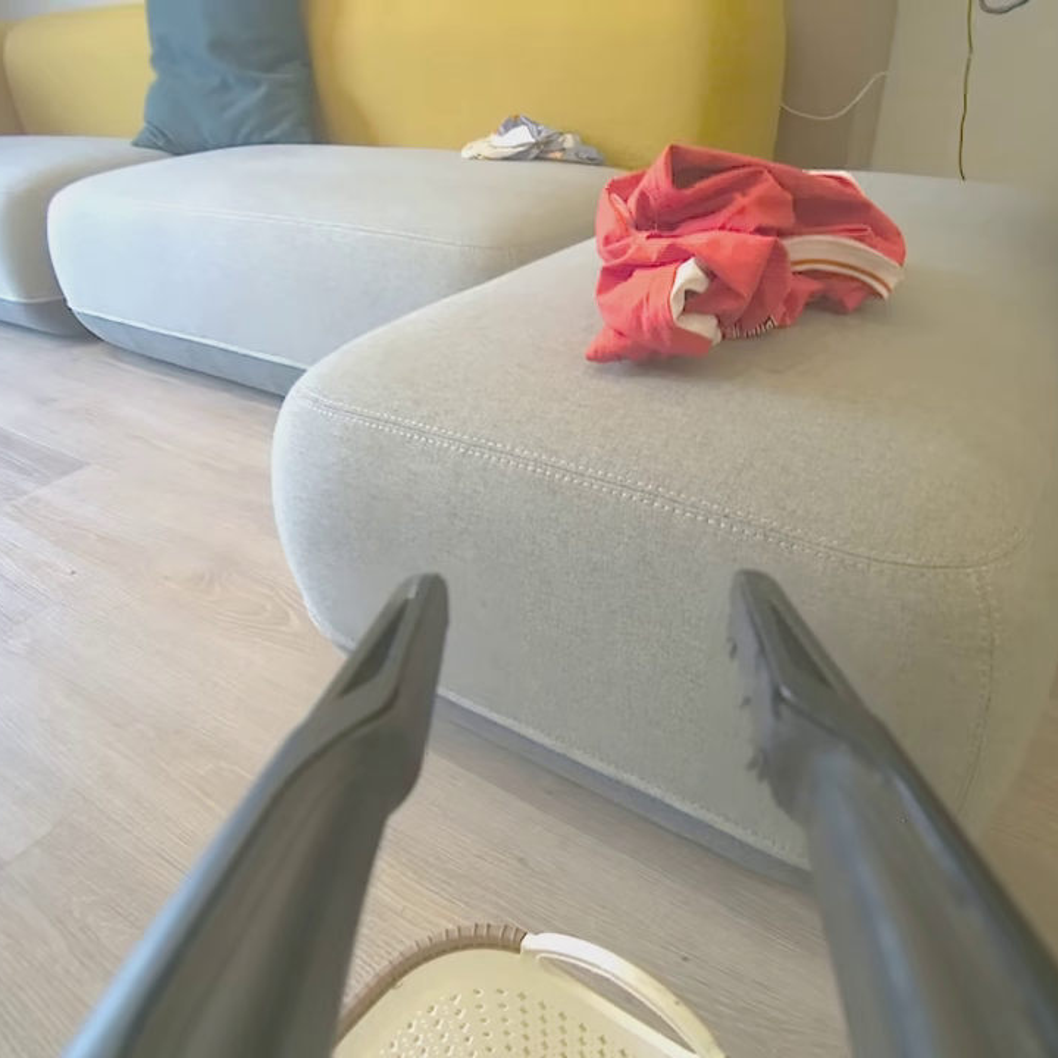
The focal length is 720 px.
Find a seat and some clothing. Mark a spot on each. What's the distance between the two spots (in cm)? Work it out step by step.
Seat: pixel (704, 470), depth: about 41.1 cm
Clothing: pixel (732, 250), depth: about 44.9 cm
Gap in the image plane: about 14.2 cm
Depth gap = 44.9 - 41.1 = 3.8 cm
Straight-line distance = sqrt(gap in the image plane^2 + depth gap^2) = sqrt(14.2^2 + 3.8^2) = 14.7 cm
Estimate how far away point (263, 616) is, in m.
0.819
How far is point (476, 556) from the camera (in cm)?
48.1
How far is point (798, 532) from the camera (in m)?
0.382
